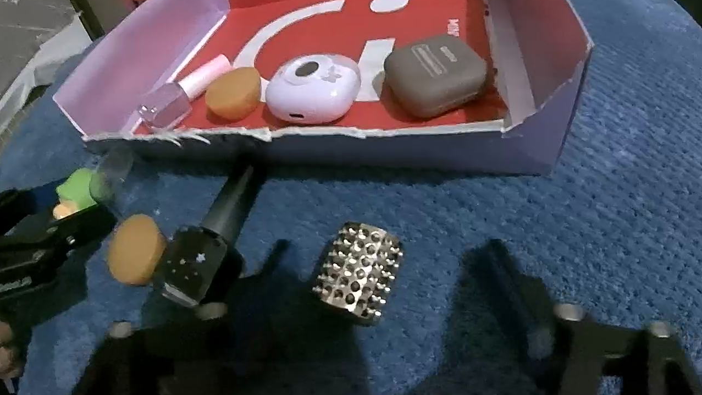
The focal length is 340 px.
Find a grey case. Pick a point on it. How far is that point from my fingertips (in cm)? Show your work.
Where the fingertips would meet: pixel (389, 251), depth ≈ 12.9 cm
Grey case: pixel (434, 77), depth ≈ 16.0 cm
Ahead = object depth - fingertip depth = 16.0 - 12.9 = 3.1 cm
Right of the fingertips ≈ 2.2 cm
Down from the fingertips ≈ -7.6 cm
Distance = sqrt(ahead^2 + right^2 + down^2) = sqrt(3.1^2 + 2.2^2 + (-7.6)^2) = 8.5 cm
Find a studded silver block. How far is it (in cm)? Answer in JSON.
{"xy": [359, 274], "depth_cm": 10.3}
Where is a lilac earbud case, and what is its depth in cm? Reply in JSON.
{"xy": [311, 97], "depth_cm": 16.4}
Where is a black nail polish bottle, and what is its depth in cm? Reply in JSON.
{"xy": [211, 243], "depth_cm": 12.0}
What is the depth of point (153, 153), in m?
0.17
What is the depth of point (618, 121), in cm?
15.3
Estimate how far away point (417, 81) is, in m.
0.16
